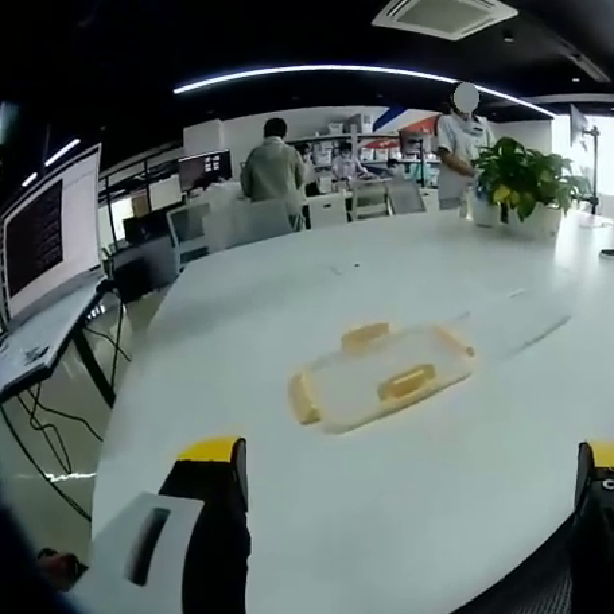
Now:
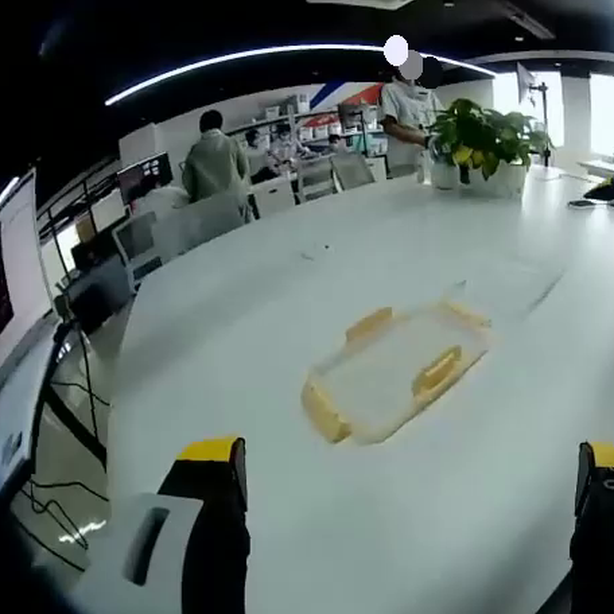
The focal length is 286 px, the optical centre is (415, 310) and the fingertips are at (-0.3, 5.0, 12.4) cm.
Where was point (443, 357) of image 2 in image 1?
[413, 371]
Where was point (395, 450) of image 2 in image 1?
[351, 442]
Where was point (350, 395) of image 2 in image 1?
[330, 390]
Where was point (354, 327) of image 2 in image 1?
[349, 334]
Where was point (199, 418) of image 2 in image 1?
[200, 387]
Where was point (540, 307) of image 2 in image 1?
[535, 346]
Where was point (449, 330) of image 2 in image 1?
[435, 351]
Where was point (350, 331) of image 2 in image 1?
[345, 337]
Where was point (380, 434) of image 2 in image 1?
[345, 426]
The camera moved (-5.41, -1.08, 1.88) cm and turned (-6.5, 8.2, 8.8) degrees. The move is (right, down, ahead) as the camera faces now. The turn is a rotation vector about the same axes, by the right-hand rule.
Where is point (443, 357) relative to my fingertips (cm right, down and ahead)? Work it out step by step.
In image 1: (413, 371)
Lens distortion: small
With the camera's turn undone = (413, 371) rotated by (6.5, -8.2, -8.8) degrees = (379, 341)
Disparity in x = 379 - 443 = -64 px
Pixels from centre = 379 - 415 = -36 px
Depth = (focal length × move right - pixels from centre × move ahead) / disparity = (286 × (-5.41) - (-36) × 1.88) / (-64) = (-1547.26 - (-67.68)) / (-64) = -1479.58 / (-64) = 23.1 cm
Right of the camera = (x - centre x) × depth / focal length = (443 - 415) × 23.1 / 286 = 2.3 cm
Down from the camera = (y - centre y) × depth / focal length = (357 - 310) × 23.1 / 286 = 3.8 cm
Offset = (right, down, depth) - fingertips = (2.3, 3.8, 23.1) - (-0.3, 5.0, 12.4) = (2.6, -1.2, 10.7) cm
Between the fingers? no
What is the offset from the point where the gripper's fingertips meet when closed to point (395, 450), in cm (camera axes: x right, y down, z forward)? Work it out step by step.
In image 1: (351, 442)
Lens distortion: significant, but it mostly cancels in the depth
With the camera's turn undone = (351, 442) rotated by (6.5, -8.2, -8.8) degrees = (329, 420)
Disparity in x = 329 - 395 = -66 px
Pixels from centre = 329 - 415 = -86 px
Depth = (focal length × move right - pixels from centre × move ahead) / disparity = (286 × (-5.41) - (-86) × 1.88) / (-66) = (-1547.26 - (-161.68)) / (-66) = -1385.58 / (-66) = 21.0 cm
Right of the camera ≈ -1.7 cm
Down from the camera ≈ 11.2 cm
Offset = (right, down, depth) - fingertips = (-1.7, 11.2, 21.0) - (-0.3, 5.0, 12.4) = (-1.4, 6.2, 8.6) cm
Between the fingers? no
